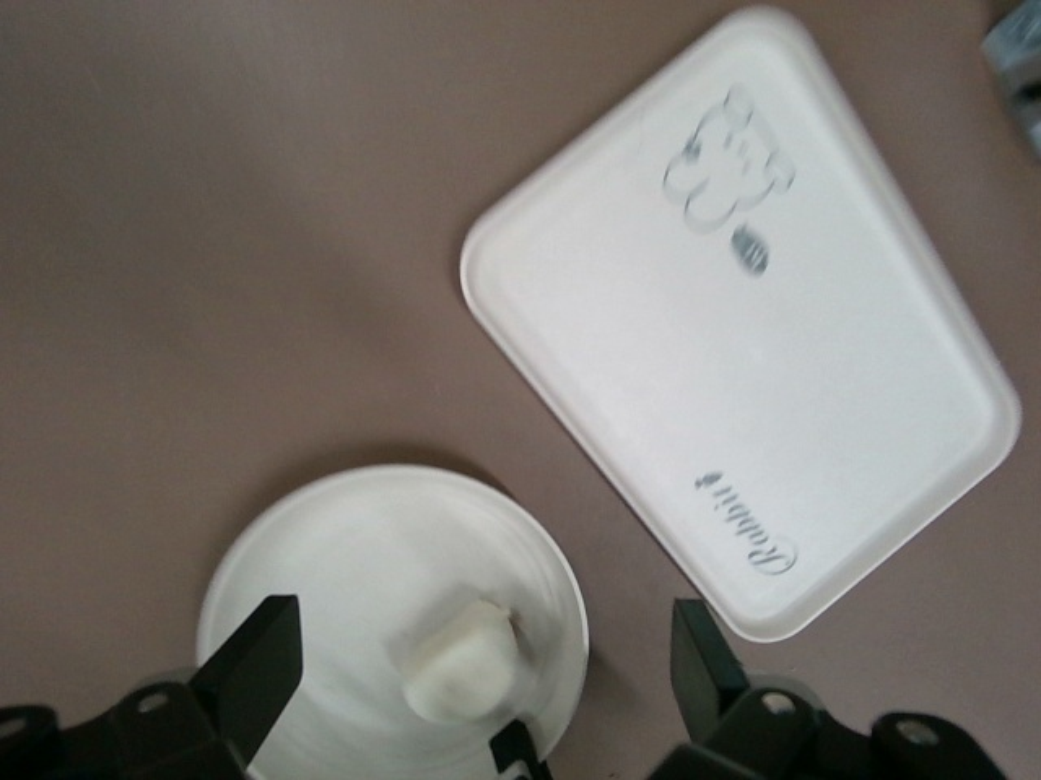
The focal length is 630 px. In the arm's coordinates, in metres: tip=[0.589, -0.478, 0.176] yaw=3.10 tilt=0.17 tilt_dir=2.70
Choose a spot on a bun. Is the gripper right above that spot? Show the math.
Bun: at (464, 658)
Where the gripper would land: (453, 462)
Gap right in the picture ≈ 0.002 m
Gap up in the picture ≈ -0.110 m
Picture right, in the arm's axes = (cos(yaw), sin(yaw)) = (cos(3.10), sin(3.10)) = (-0.999, 0.042)
Picture up, in the arm's axes = (-sin(yaw), cos(yaw)) = (-0.042, -0.999)
Move = gap right * picture right + gap up * picture up = 0.002 * (-0.999, 0.042) + (-0.110) * (-0.042, -0.999) = (0.003, 0.110) m
New position = tip + move = (0.589, -0.478) + (0.003, 0.110) = (0.592, -0.368) m
Length of the move = sqrt(0.003^2 + 0.110^2) = 0.110 m
Lined up (within 0.02 m)? 0.110 >= 0.02, so no
